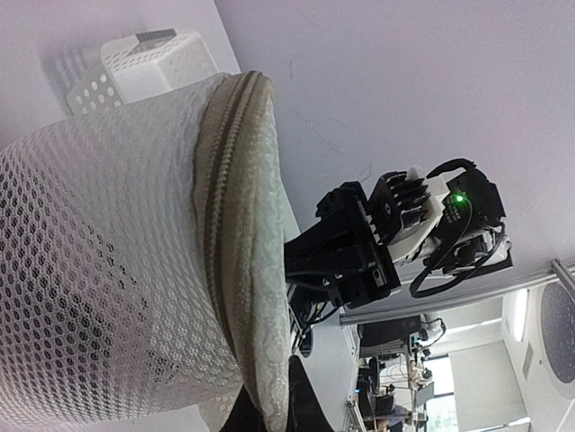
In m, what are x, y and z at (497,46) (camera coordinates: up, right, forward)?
(0.392, 0.517, 0.529)

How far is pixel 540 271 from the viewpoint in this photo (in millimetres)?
692

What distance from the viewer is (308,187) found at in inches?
31.37

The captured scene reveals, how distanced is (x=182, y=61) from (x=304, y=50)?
37.3 cm

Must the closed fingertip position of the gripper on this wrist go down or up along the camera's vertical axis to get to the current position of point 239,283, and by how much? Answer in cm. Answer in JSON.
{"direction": "up", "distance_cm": 3.5}

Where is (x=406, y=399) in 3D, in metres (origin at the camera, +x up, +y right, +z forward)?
(-2.176, 1.470, 2.901)

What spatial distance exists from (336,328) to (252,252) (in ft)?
3.005

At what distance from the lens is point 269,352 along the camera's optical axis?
0.218 ft

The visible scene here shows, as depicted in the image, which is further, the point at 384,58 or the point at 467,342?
the point at 467,342

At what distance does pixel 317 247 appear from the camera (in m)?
0.232

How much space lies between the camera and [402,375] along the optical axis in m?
3.052

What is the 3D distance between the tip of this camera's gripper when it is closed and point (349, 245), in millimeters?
152

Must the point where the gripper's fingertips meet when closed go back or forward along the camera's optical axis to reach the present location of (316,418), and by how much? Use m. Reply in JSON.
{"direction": "back", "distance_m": 0.034}

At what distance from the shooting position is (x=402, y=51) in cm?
60.7

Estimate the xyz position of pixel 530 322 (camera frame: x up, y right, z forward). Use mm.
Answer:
(-1725, 3893, 3441)

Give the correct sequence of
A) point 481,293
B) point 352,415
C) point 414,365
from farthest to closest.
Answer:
1. point 414,365
2. point 352,415
3. point 481,293

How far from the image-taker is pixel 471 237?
0.227m

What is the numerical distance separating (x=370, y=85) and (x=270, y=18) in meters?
0.295

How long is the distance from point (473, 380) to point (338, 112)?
18.025 ft

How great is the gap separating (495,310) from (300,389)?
5.955 meters

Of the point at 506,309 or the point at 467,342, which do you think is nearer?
the point at 506,309

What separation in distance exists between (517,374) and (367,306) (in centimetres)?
520.9

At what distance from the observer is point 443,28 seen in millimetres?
556

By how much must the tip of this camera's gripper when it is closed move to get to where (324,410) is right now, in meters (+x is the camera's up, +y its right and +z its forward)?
(-0.466, 0.118, 0.587)

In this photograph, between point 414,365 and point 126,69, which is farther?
point 414,365

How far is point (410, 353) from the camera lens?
269.1 centimetres

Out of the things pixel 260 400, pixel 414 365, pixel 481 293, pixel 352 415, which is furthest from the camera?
pixel 414 365
